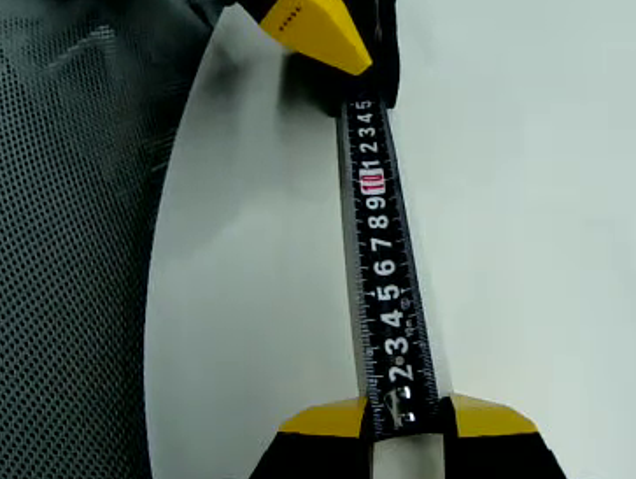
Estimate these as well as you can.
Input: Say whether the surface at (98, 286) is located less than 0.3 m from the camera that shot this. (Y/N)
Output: Y
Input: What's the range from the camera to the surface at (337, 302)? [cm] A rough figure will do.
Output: 15 cm
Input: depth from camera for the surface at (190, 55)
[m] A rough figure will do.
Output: 0.26 m
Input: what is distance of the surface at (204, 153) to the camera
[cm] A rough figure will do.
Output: 20 cm
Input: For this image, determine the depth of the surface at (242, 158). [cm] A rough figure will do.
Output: 20 cm
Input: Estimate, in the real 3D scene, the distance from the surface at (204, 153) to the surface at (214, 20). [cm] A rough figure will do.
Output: 17 cm
